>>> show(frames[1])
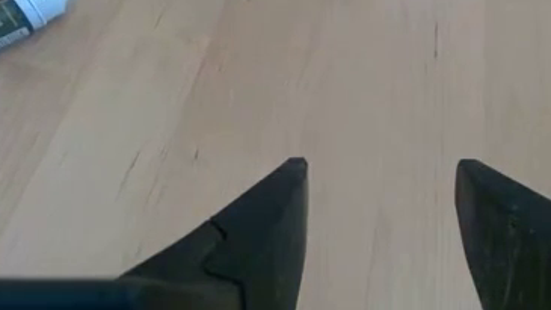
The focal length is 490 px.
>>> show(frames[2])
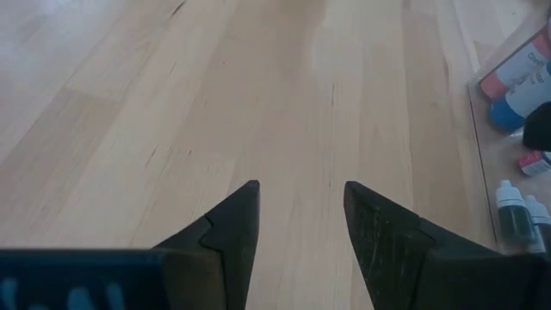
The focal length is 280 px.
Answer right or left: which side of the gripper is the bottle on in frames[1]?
left

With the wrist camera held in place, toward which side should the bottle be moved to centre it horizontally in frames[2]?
left

